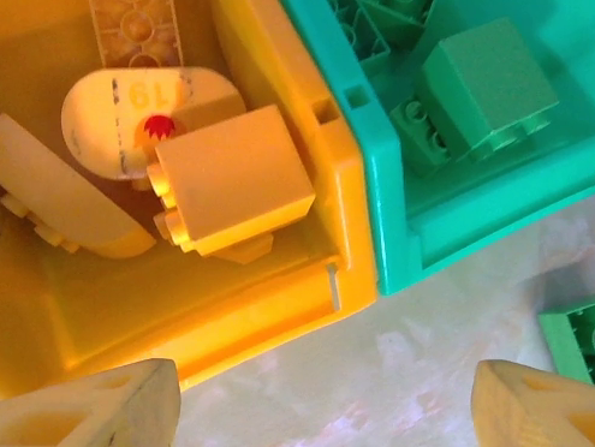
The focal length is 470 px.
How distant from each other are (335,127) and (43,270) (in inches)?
5.09

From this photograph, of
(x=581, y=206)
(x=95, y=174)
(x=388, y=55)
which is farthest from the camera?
(x=581, y=206)

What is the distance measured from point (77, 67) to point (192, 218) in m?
0.118

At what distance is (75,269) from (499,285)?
0.178 metres

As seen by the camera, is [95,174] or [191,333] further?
[95,174]

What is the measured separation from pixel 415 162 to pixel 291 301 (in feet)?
0.286

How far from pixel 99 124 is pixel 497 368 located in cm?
14.3

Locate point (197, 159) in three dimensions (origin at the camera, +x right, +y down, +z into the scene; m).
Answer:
(-0.029, -0.019, 0.138)

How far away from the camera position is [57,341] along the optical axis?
177mm

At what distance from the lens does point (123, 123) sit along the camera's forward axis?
16.4cm

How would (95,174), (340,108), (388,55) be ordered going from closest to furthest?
1. (340,108)
2. (95,174)
3. (388,55)

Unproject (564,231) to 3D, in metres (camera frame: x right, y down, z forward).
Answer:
(0.125, 0.004, 0.215)

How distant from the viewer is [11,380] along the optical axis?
134mm

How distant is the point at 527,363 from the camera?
201mm

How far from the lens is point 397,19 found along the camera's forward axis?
20.1 centimetres

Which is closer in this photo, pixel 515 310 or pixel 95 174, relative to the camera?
pixel 95 174

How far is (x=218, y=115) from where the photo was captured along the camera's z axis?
0.553 feet

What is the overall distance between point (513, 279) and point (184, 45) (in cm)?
17.9

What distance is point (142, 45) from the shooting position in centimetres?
18.7

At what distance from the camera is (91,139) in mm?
164

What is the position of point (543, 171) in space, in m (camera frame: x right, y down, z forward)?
(0.092, -0.019, 0.171)

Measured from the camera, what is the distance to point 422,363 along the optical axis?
19.8 centimetres

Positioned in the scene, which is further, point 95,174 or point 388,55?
point 388,55
